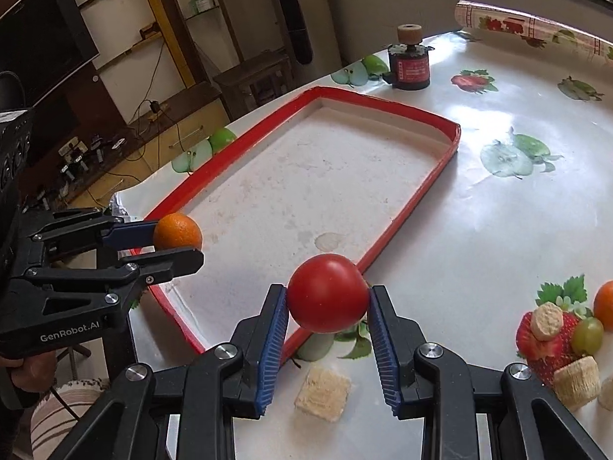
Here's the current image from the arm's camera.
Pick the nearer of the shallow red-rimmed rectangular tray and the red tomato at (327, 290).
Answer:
red tomato
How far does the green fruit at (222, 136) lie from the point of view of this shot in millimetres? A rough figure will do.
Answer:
375
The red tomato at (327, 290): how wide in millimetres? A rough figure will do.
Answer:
31
